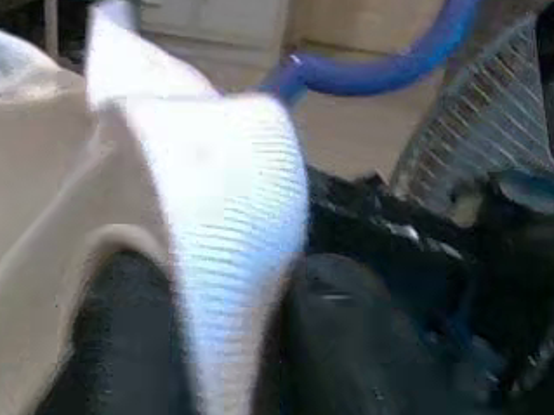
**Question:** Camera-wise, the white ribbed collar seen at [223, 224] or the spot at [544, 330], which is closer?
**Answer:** The white ribbed collar seen at [223, 224].

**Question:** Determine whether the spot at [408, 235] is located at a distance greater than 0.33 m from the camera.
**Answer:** No.

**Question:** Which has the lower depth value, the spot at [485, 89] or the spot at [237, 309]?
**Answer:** The spot at [237, 309].

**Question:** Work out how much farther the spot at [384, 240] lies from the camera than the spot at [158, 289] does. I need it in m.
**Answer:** About 0.064 m.

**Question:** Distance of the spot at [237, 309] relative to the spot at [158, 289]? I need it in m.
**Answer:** About 0.009 m.

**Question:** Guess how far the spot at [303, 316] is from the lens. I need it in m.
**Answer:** About 0.074 m.

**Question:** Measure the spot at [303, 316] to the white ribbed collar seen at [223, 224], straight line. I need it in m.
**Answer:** About 0.014 m.

